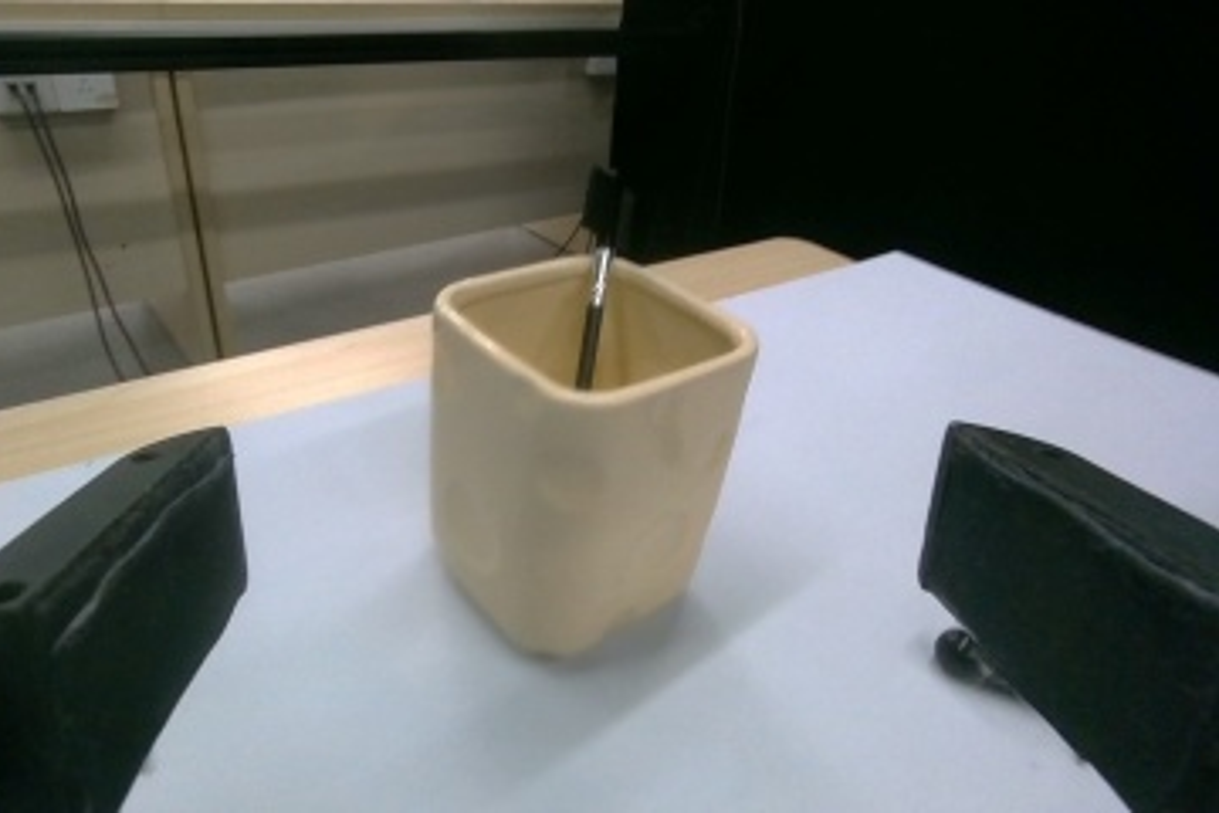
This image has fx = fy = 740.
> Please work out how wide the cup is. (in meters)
approx. 0.095 meters
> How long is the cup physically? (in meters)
approx. 0.136 meters
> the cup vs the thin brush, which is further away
the thin brush
